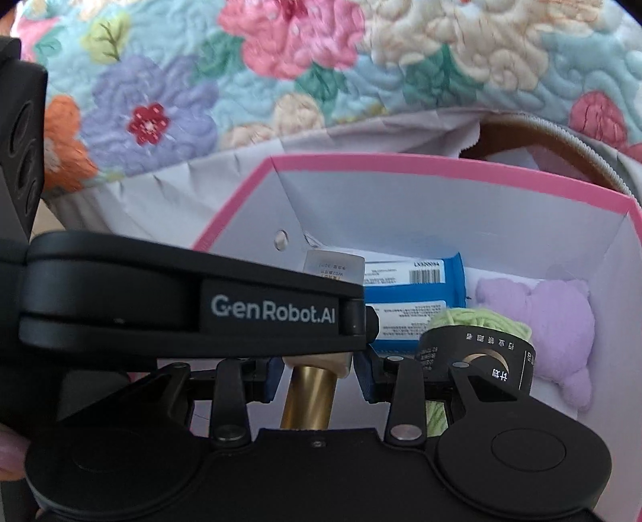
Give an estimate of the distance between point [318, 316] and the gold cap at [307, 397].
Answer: 5.9cm
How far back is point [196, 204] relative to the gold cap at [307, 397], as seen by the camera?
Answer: 17.9cm
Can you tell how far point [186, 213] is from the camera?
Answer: 30.0cm
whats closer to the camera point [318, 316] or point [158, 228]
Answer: point [318, 316]
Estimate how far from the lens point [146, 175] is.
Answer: 27.6cm
